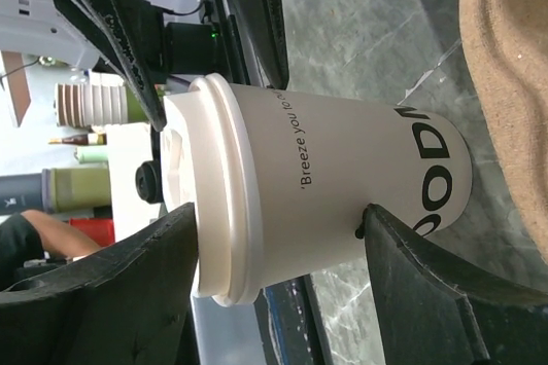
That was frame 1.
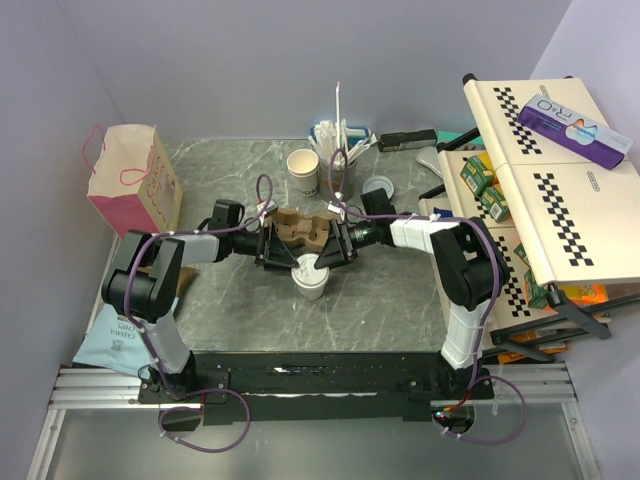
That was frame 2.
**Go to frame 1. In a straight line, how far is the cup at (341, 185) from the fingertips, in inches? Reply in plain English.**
approx 1 inch

